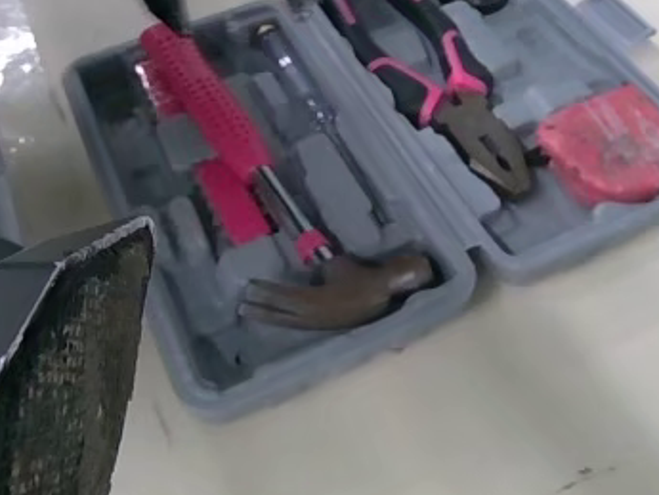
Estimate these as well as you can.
**Question:** Could you figure out which of the point at x=606, y=473 and the pliers @ x=446, y=100 is farther away?
**Answer:** The pliers @ x=446, y=100

**Question:** Can you see whether the hammer @ x=211, y=106 or the point at x=46, y=10 is farther from the camera?
**Answer:** The point at x=46, y=10

**Question:** Which sits further from the lens, the point at x=255, y=404 or the tape measure @ x=610, y=144?
**Answer:** The tape measure @ x=610, y=144

**Question:** the depth at the point at x=264, y=148?
**Answer:** About 31.9 cm

**Question:** Which has more distance from the camera: the point at x=12, y=438 or the point at x=220, y=360?
**Answer:** The point at x=220, y=360

